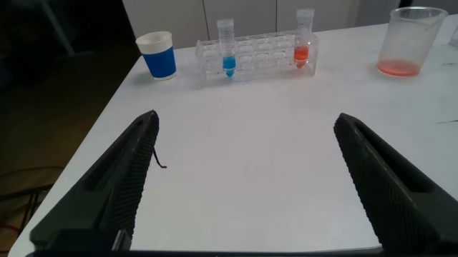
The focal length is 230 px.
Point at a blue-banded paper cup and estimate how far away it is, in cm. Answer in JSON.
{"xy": [154, 43], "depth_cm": 47.1}
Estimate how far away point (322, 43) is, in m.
0.585
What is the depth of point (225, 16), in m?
1.294
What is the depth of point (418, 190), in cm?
7.4
